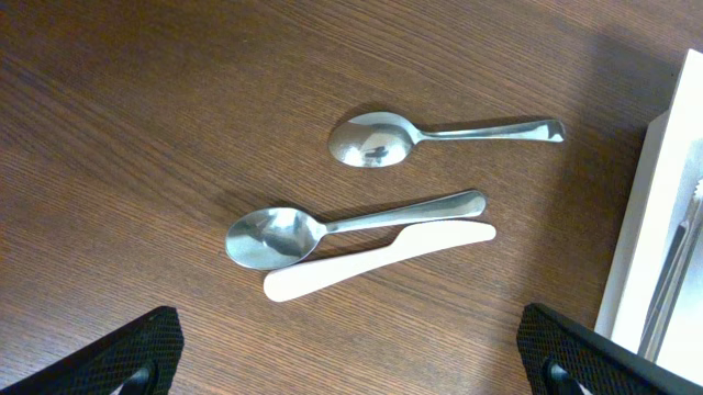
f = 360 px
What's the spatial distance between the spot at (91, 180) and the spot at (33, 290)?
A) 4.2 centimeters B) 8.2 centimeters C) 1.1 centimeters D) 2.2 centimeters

B) 8.2 centimeters

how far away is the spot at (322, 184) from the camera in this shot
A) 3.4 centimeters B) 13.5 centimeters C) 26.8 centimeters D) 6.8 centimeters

C) 26.8 centimeters

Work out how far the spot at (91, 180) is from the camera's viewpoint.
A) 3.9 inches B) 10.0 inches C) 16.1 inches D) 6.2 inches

B) 10.0 inches

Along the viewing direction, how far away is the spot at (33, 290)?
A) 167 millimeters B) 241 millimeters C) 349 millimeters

B) 241 millimeters

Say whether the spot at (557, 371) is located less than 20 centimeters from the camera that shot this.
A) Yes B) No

A) Yes

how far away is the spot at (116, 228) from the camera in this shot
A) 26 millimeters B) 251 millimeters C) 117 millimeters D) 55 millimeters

B) 251 millimeters

